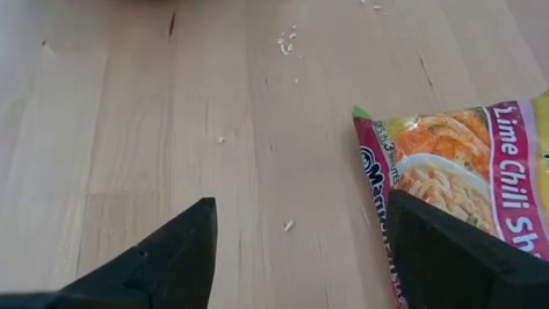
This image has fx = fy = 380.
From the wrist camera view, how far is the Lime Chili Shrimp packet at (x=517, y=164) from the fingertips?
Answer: 0.11 m.
